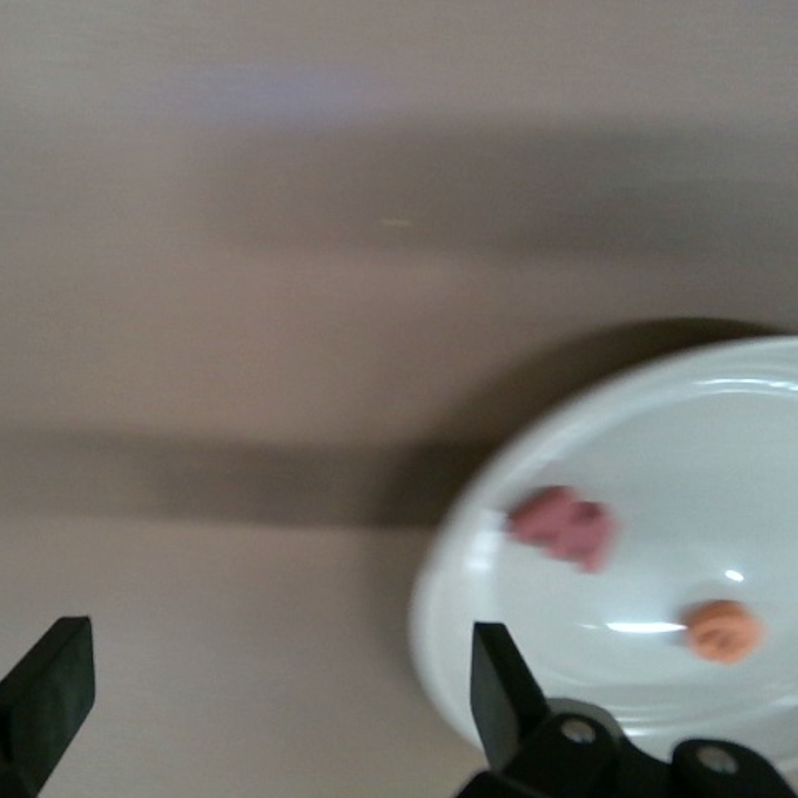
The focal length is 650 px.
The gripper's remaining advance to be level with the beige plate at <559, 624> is 7.6 centimetres.
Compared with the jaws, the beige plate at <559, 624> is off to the right.
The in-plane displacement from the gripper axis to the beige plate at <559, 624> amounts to 9.9 centimetres right and 3.4 centimetres down.
